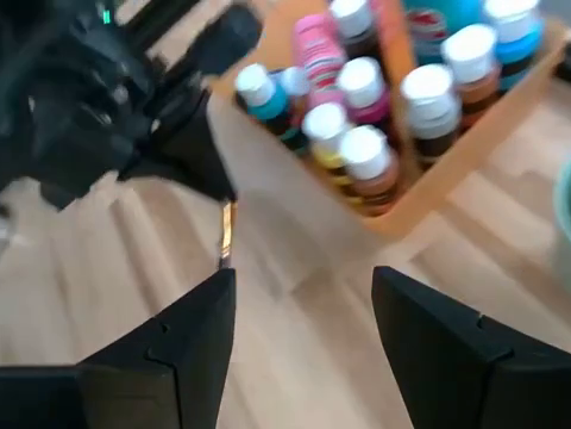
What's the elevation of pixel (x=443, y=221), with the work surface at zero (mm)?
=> 0 mm
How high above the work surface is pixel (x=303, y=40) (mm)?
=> 49 mm
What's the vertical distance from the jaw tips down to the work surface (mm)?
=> 199 mm
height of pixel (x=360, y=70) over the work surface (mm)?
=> 99 mm
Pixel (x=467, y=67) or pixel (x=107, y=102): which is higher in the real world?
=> pixel (x=107, y=102)
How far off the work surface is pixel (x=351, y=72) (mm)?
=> 99 mm
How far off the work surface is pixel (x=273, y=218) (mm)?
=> 0 mm
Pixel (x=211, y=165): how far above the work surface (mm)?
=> 118 mm
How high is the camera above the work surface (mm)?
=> 300 mm
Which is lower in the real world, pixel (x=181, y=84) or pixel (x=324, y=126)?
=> pixel (x=324, y=126)
